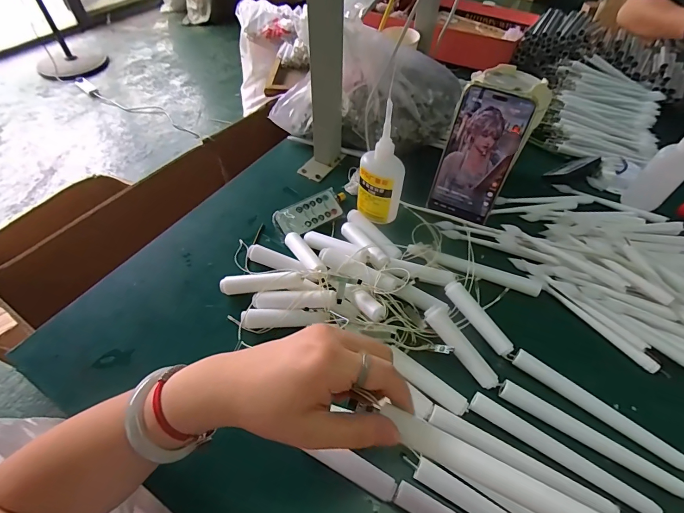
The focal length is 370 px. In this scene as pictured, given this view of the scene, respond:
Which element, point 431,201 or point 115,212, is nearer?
point 431,201

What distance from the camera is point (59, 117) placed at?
79.94 inches

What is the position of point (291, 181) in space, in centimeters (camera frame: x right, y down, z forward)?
(-7.5, -11.1, 54.1)

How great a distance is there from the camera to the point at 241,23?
4.768 feet

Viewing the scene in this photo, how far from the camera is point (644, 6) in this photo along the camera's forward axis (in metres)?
0.915

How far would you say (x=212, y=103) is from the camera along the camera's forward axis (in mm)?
2128

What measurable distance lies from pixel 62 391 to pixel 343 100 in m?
0.467

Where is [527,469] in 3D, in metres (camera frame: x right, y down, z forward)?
(0.157, 0.181, 0.307)

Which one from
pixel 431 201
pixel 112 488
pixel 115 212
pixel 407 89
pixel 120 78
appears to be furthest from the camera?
pixel 120 78

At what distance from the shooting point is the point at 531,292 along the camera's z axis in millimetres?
410

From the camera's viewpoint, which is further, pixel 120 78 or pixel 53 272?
pixel 120 78

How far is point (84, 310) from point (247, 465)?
0.245 metres

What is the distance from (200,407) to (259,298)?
6.55 inches

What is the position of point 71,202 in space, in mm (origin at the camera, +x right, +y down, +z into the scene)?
(-854, -169, 1156)

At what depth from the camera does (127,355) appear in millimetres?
364

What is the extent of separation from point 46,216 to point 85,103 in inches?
58.38

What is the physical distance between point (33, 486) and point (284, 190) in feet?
1.321

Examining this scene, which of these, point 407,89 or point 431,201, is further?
point 407,89

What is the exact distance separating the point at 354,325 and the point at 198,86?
96.68 inches

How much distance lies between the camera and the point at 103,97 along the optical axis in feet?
7.188

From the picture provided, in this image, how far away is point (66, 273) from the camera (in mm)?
732

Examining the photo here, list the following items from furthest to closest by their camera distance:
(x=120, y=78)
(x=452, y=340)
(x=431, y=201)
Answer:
(x=120, y=78) → (x=431, y=201) → (x=452, y=340)

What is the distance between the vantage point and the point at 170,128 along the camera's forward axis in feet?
6.626
